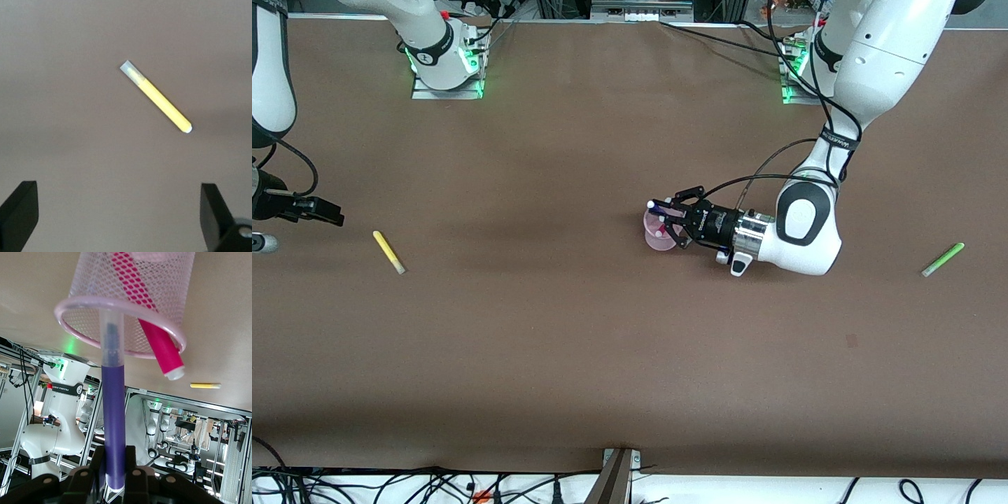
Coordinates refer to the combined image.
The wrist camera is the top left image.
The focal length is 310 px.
Compared with the jaws, the yellow pen seen at x=156, y=98 is off to the right.
The along-axis distance from the fingertips to the yellow pen seen at x=156, y=98 works out to 26 centimetres.
